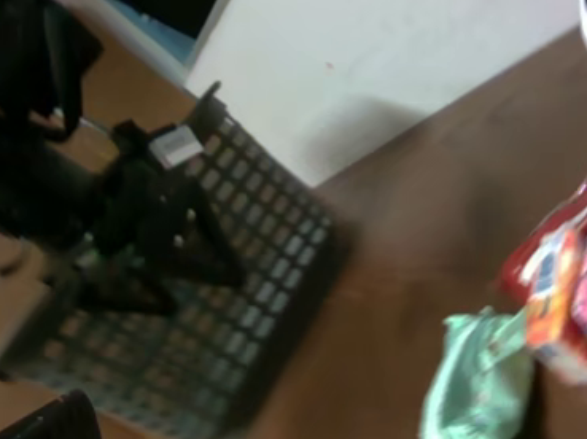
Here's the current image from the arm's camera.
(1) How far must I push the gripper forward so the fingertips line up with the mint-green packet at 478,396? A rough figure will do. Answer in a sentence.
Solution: The approach depth from the fingertips to the mint-green packet at 478,396 is about 0.16m.
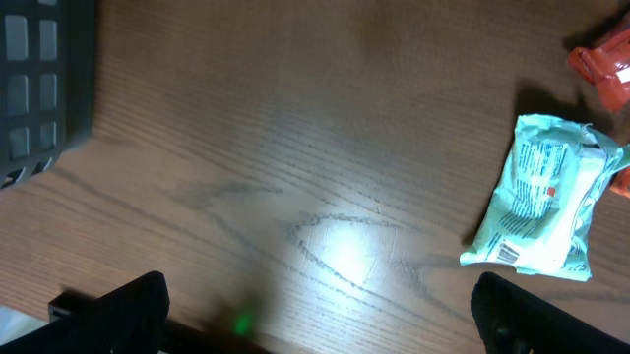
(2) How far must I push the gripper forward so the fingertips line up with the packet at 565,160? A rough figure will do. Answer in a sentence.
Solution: The approach depth from the fingertips to the packet at 565,160 is about 0.11m.
